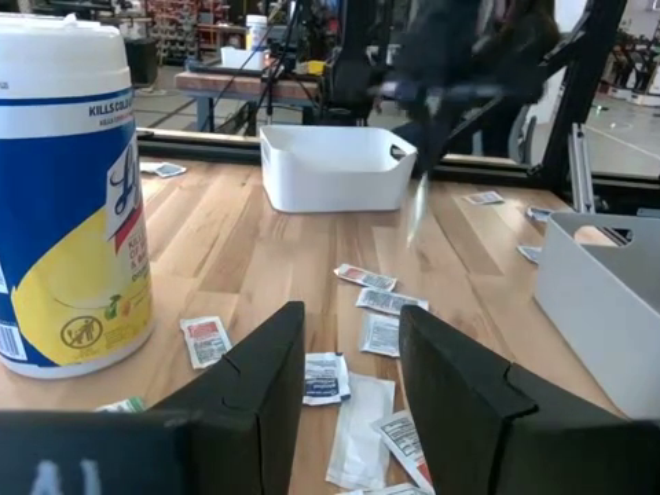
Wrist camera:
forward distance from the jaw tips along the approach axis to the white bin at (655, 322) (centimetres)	14.4
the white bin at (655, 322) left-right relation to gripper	right
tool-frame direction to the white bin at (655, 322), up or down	down
